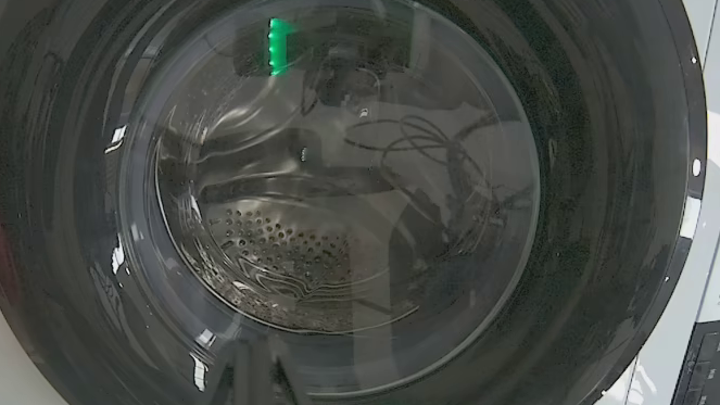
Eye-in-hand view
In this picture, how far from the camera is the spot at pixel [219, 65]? 0.346 meters
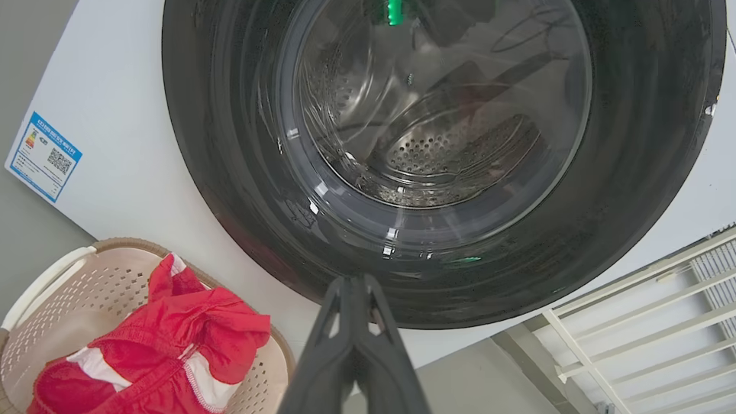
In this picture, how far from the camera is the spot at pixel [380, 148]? 0.398 meters
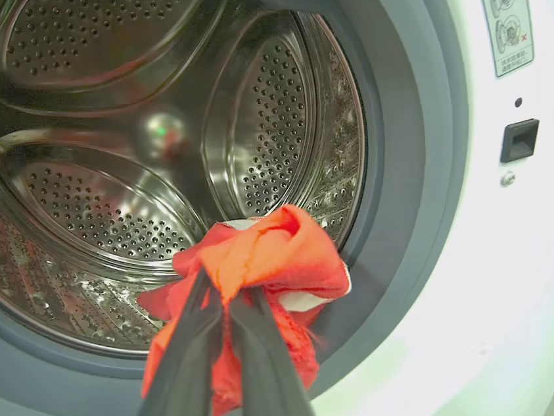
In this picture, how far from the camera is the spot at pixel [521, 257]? 0.217 meters
